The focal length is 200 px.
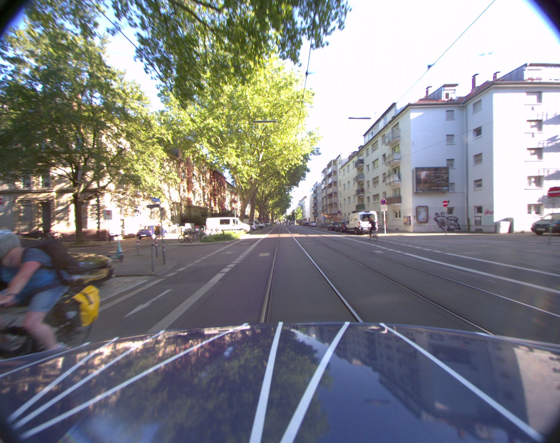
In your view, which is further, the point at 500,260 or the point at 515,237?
the point at 515,237

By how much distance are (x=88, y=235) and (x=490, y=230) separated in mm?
39578

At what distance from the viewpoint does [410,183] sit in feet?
73.8

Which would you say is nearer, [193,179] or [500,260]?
[500,260]

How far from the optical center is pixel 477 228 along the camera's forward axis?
68.2 feet

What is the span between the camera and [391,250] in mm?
10743

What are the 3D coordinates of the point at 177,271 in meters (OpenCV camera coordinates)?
(-4.06, 1.86, 7.73)

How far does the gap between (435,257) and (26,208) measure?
33996mm

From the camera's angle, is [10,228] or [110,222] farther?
[10,228]

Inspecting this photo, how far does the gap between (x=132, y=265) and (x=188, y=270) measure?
3.09 metres

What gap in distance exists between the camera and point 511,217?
19.2 metres

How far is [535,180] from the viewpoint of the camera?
2082 centimetres

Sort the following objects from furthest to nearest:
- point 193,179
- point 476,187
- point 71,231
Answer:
point 193,179 → point 476,187 → point 71,231

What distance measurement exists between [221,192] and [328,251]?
167ft

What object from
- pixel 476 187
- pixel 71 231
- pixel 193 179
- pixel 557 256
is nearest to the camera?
pixel 557 256

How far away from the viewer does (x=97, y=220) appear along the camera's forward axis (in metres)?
19.3

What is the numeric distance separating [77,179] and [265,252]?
17.5 m

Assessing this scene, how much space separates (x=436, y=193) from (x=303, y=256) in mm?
21530

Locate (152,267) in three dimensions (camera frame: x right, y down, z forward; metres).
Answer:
(-5.42, 1.82, 8.29)

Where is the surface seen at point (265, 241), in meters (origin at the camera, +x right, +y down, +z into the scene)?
(-1.37, 1.52, 17.02)

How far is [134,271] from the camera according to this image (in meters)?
7.57

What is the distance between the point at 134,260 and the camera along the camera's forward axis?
9.78 metres

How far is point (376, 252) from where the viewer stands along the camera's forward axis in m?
9.94
